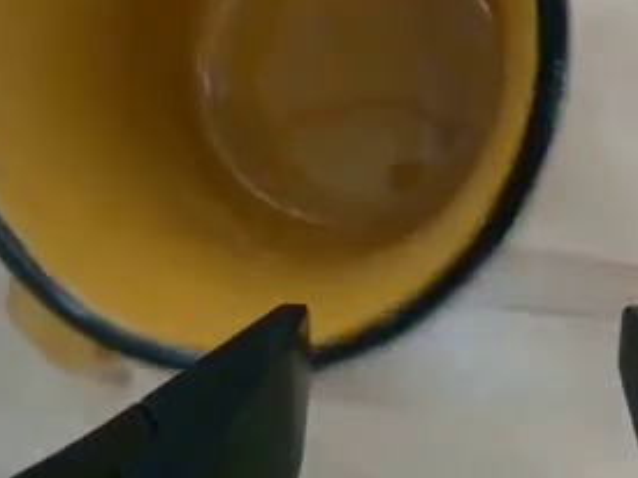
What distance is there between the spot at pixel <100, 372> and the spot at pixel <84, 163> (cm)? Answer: approx 12 centimeters
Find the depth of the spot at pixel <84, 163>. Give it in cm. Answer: I'd say 16 centimeters.
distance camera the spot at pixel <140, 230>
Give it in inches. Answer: Around 7 inches.
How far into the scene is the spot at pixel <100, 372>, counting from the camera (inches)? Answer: The camera is 10 inches from the spot at pixel <100, 372>.
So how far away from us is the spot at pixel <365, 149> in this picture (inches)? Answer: 9 inches or so.
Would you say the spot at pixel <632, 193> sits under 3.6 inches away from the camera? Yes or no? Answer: No
